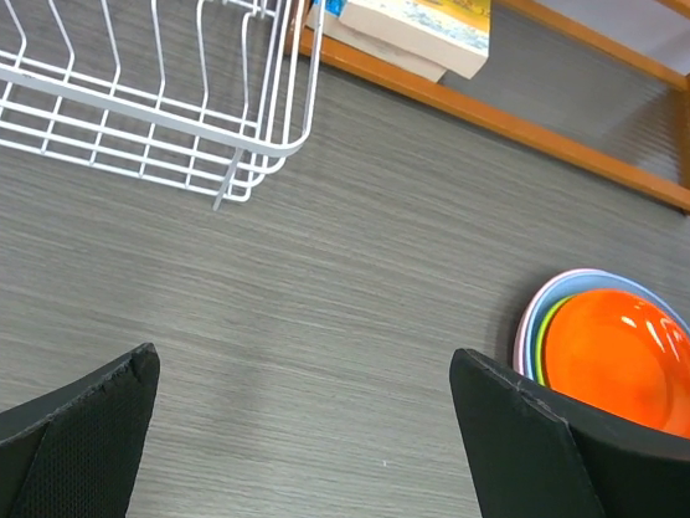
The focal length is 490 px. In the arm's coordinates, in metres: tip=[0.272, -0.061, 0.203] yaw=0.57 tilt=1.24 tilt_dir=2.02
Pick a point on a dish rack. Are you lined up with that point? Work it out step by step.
Dish rack: pixel (188, 96)
Where the gripper would land if it went straight down: (216, 420)
Offset right in the image ~ -0.039 m
Offset up in the image ~ 0.238 m
Image right, in the arm's axes = (cos(yaw), sin(yaw)) = (cos(0.57), sin(0.57)) = (0.842, 0.540)
Image up, in the arm's axes = (-sin(yaw), cos(yaw)) = (-0.540, 0.842)
Move = offset right * image right + offset up * image up = -0.039 * (0.842, 0.540) + 0.238 * (-0.540, 0.842) = (-0.161, 0.179) m
New position = tip + move = (0.272, -0.061) + (-0.161, 0.179) = (0.111, 0.118) m
Distance to move = sqrt((-0.161)**2 + 0.179**2) = 0.241 m
Lined up (within 0.02 m)? 0.241 >= 0.02, so no
